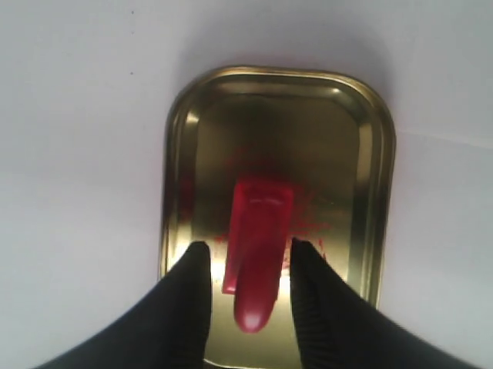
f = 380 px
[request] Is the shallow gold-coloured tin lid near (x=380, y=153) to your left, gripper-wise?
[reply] No
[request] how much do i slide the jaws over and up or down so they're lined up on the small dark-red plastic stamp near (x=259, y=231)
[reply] The move is 0.3 cm to the right and 0.7 cm up.
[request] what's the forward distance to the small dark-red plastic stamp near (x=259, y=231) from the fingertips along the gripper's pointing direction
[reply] Roughly 1.0 cm.
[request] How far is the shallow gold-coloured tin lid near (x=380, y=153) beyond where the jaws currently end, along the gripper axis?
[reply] It's 4.3 cm.
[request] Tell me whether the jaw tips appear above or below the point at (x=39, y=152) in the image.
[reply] The jaw tips appear below the point at (x=39, y=152) in the image.
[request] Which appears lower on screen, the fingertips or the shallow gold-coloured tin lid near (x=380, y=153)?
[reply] The fingertips are lower in the photo.
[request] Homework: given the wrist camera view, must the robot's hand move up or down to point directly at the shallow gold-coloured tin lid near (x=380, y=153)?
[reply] The gripper should go up.
